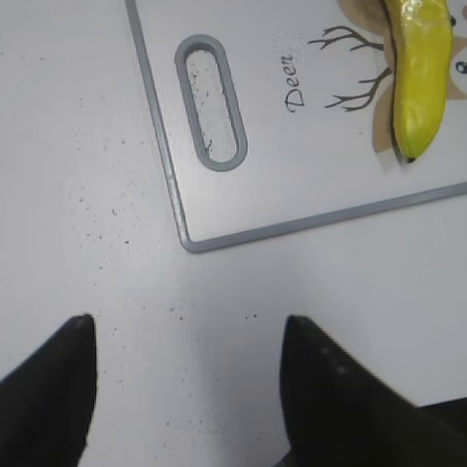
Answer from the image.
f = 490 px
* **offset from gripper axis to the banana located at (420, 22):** right: 17 centimeters, up: 8 centimeters
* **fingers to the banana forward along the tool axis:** 27 centimeters
